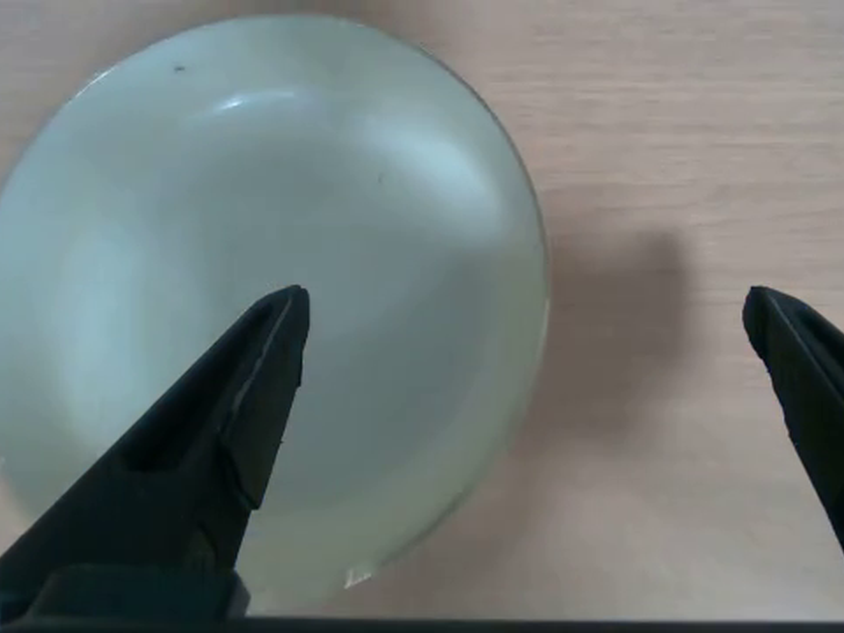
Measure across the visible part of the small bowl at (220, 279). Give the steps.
Actual span ≈ 16.3 cm
Edges: (4, 187), (522, 409)
Span in the image = √((522 - 4)² + (409 - 187)²) = 564 px
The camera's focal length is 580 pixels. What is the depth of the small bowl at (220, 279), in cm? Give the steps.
Distance from the camera = focal length · actual span / span in the image = 580 · 16.3 / 564 = 16.8 cm
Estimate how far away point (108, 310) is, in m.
0.169
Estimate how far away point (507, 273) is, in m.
0.164
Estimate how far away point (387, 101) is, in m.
0.170
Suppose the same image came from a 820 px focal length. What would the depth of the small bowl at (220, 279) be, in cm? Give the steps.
Distance from the camera = focal length · actual span / span in the image = 820 · 16.3 / 564 = 23.7 cm
